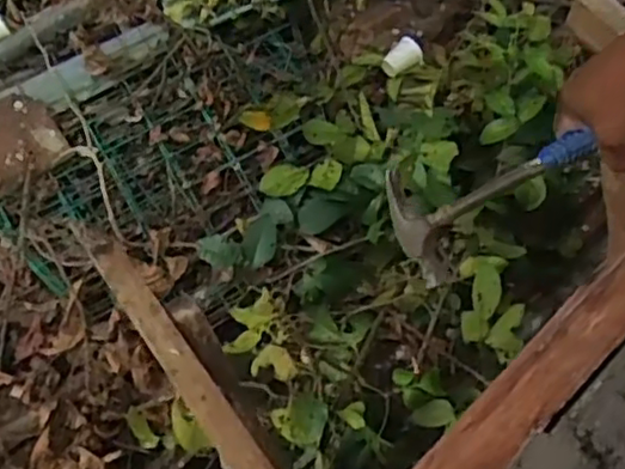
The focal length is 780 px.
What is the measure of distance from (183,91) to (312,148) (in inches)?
16.35

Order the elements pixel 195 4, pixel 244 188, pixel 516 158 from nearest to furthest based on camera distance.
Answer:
1. pixel 516 158
2. pixel 244 188
3. pixel 195 4

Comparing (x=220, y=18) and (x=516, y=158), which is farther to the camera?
(x=220, y=18)

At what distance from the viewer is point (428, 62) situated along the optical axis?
2.09 metres

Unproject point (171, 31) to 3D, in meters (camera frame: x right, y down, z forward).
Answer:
(-0.401, -0.577, 2.217)

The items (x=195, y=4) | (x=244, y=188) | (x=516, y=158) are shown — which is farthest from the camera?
(x=195, y=4)

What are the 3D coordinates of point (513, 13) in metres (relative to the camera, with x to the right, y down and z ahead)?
(0.547, -0.601, 2.085)

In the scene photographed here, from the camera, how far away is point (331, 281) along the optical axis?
1836 mm

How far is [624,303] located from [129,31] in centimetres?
196.3

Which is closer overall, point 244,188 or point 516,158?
point 516,158

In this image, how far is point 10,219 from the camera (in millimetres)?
1948

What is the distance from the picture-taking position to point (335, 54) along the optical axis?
210.3cm

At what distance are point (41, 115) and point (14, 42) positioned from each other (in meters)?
0.31

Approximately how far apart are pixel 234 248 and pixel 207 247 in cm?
7.2

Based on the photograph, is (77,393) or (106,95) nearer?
(77,393)

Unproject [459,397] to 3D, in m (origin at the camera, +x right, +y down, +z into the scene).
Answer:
(0.291, 0.322, 1.536)

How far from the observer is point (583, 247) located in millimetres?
1841

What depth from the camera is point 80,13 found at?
91.45 inches

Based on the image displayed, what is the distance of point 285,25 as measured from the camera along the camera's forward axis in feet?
6.96

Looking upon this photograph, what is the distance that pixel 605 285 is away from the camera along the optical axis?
599 millimetres

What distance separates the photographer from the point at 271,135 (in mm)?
2055

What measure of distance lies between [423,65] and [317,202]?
1.692 feet

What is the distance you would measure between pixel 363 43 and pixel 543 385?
165.5 centimetres
